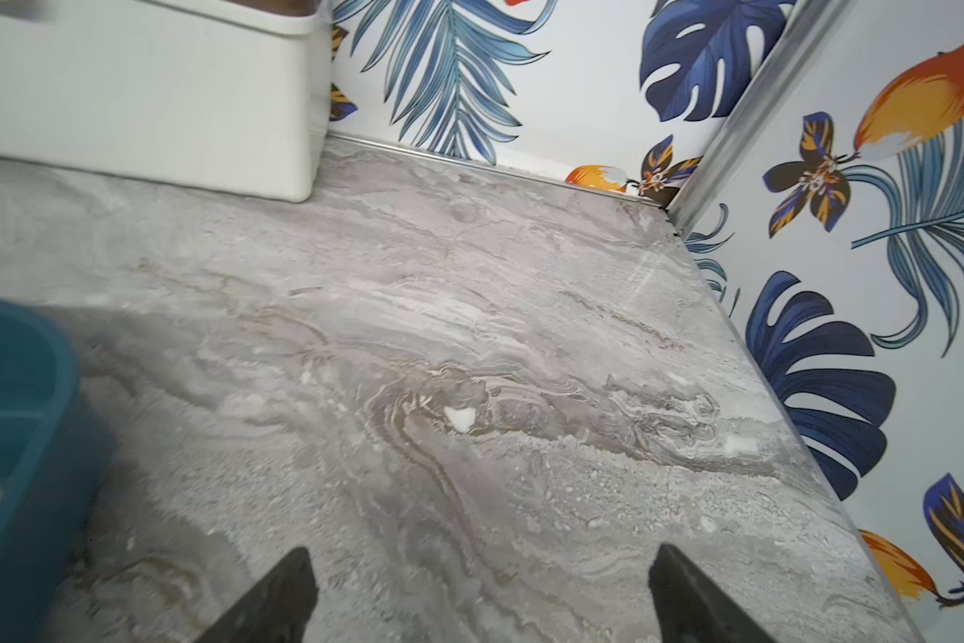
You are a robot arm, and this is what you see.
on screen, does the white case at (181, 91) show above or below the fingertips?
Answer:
above
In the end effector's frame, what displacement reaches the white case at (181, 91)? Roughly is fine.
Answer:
21 centimeters to the left, then 11 centimeters up, then 24 centimeters forward
